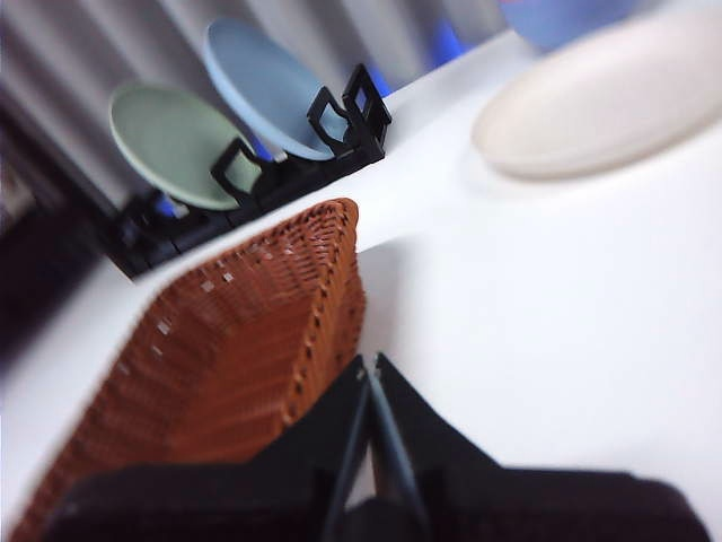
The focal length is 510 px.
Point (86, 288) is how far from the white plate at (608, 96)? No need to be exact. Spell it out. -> Eighty centimetres
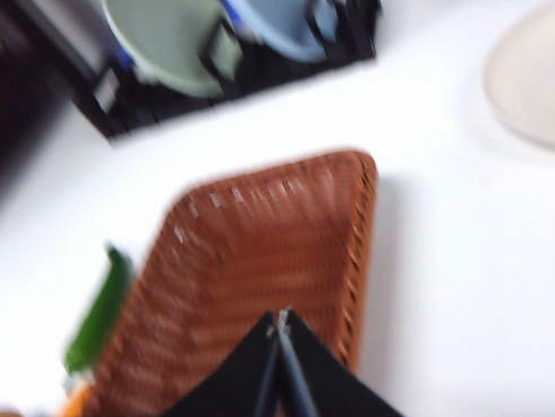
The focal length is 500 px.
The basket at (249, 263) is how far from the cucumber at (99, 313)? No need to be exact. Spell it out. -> Fifteen centimetres
